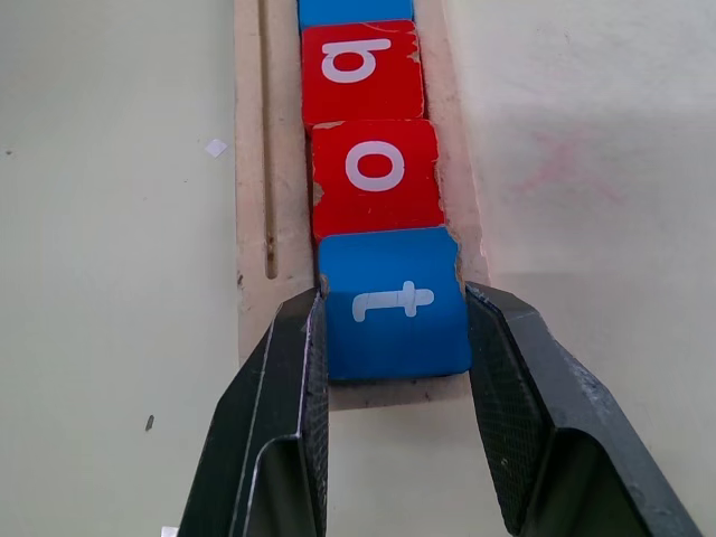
* **pixel (x=398, y=167) observed depth:** 105 mm
* **depth of pixel (x=336, y=176):** 105 mm
* **pixel (x=587, y=284) camera depth:** 106 mm
* **measured distance pixel (x=587, y=284) to pixel (x=468, y=74):** 66 mm
